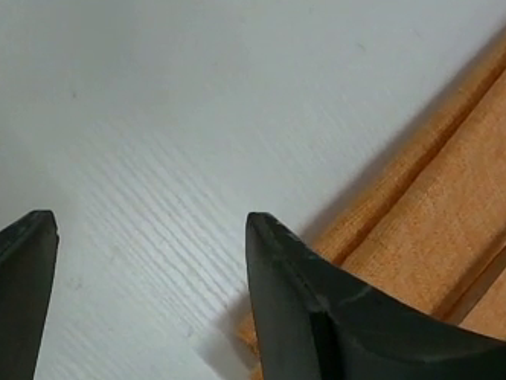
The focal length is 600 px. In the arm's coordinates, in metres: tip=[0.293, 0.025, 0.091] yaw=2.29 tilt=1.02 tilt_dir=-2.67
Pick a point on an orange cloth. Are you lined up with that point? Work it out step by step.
Orange cloth: pixel (494, 154)
Going straight down, the gripper lands at: (87, 219)
Gap right in the image ≈ 0.195 m
Gap up in the image ≈ 0.027 m
Image right, in the arm's axes = (cos(yaw), sin(yaw)) = (cos(2.29), sin(2.29)) = (-0.659, 0.752)
Image up, in the arm's axes = (-sin(yaw), cos(yaw)) = (-0.752, -0.659)
Move = gap right * image right + gap up * image up = 0.195 * (-0.659, 0.752) + 0.027 * (-0.752, -0.659) = (-0.149, 0.129) m
Goal = tip + move = (0.293, 0.025) + (-0.149, 0.129) = (0.144, 0.154) m
Length of the move = sqrt((-0.149)^2 + 0.129^2) = 0.197 m
Lined up (within 0.02 m)? 0.197 >= 0.02, so no
